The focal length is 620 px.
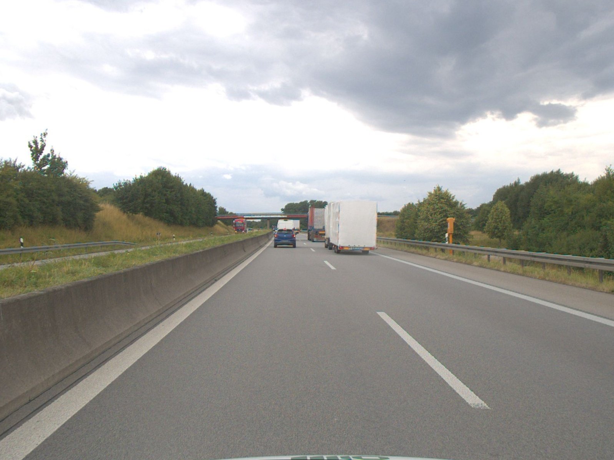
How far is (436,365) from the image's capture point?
23.0 feet

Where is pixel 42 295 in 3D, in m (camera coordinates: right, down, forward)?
(-2.67, 0.63, 6.24)

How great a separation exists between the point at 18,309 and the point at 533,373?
525 centimetres

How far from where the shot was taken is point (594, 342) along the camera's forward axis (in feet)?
28.4

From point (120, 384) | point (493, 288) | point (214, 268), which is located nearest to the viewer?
point (120, 384)

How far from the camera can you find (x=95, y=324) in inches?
302

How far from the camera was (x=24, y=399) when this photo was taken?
206 inches

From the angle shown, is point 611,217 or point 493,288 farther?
point 611,217

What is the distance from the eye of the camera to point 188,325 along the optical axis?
9717mm

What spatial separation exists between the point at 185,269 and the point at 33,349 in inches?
345

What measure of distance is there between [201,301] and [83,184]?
2356 inches

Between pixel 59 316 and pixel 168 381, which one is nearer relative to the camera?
pixel 168 381

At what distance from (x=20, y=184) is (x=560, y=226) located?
50860mm

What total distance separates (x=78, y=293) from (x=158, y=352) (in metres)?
1.17

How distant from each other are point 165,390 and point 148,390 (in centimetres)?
17

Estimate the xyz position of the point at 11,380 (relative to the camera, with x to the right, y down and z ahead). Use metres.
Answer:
(-2.51, 1.21, 5.26)

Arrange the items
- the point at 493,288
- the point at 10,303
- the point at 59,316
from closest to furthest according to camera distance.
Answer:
the point at 10,303 → the point at 59,316 → the point at 493,288

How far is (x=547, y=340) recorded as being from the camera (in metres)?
8.62

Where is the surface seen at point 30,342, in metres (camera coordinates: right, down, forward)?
(-2.64, 1.03, 5.93)

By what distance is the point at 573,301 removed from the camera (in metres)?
13.4

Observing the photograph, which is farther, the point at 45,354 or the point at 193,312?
the point at 193,312

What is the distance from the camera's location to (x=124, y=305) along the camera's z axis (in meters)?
9.17

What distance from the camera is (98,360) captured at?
7.10 m
